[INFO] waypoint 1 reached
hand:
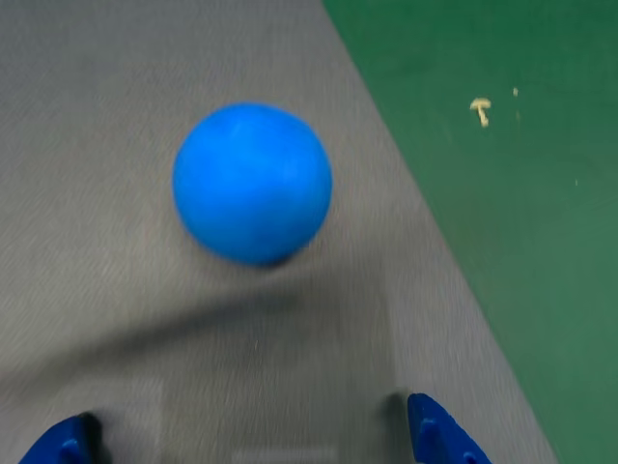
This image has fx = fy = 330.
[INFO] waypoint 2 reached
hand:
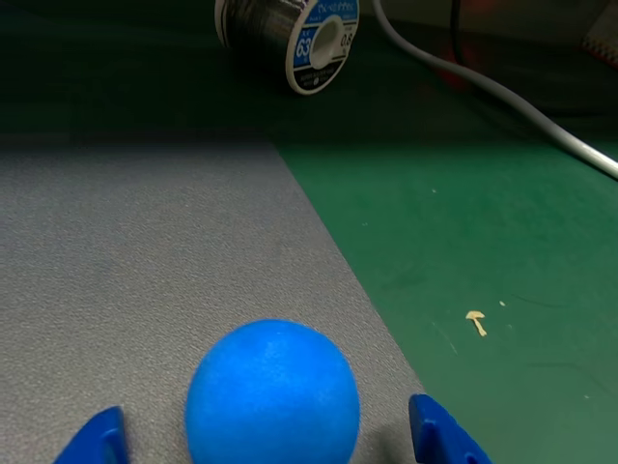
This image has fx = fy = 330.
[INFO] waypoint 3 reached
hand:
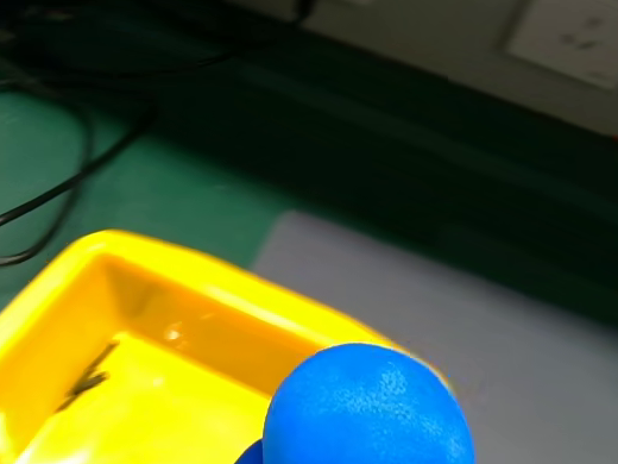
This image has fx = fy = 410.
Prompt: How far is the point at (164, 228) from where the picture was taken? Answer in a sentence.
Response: The picture puts the point at (164, 228) at a depth of 10.3 inches.

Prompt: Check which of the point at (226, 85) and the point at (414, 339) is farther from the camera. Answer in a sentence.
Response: From the camera's viewpoint, the farther of the point at (226, 85) and the point at (414, 339) is the point at (226, 85).

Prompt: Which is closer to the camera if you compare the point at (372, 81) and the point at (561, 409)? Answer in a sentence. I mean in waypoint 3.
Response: When the point at (372, 81) and the point at (561, 409) are compared by distance to the camera, the closer is the point at (561, 409).

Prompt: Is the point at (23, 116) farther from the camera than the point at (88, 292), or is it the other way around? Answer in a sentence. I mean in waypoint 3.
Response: Of the point at (23, 116) and the point at (88, 292), the one sitting further away is the point at (23, 116).

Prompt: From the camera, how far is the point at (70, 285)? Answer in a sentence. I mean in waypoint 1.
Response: The picture puts the point at (70, 285) at a depth of 3.7 inches.

